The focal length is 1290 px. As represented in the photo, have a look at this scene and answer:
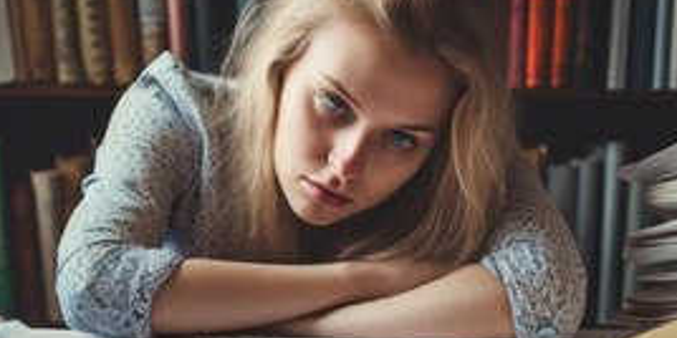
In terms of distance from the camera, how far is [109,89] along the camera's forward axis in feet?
7.69

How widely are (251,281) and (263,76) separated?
11.4 inches

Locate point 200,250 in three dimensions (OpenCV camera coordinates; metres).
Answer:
(-0.17, 0.10, 1.56)

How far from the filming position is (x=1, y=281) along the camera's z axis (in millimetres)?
2360

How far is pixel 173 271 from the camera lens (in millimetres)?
1285

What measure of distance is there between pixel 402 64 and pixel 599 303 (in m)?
1.14

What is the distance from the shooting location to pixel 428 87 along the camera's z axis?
1.39m

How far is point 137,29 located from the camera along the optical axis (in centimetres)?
232

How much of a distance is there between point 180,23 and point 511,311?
116 cm

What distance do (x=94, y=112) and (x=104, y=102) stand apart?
0.17 feet

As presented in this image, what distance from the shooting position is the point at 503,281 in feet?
4.34

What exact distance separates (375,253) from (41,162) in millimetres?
1354

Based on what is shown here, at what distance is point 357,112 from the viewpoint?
1.37 meters

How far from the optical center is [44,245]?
7.77ft

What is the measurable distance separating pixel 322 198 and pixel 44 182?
1070mm

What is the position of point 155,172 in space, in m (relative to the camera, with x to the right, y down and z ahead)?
(-0.21, 0.00, 1.49)

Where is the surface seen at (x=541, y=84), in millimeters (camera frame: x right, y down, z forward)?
(366, -152, 2335)

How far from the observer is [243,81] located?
1.54 metres

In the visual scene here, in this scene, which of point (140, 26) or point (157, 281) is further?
point (140, 26)

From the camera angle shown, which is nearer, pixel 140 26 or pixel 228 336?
pixel 228 336

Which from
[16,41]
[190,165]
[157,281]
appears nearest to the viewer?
[157,281]

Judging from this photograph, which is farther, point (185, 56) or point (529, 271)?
point (185, 56)

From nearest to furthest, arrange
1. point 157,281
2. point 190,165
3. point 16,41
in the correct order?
point 157,281
point 190,165
point 16,41
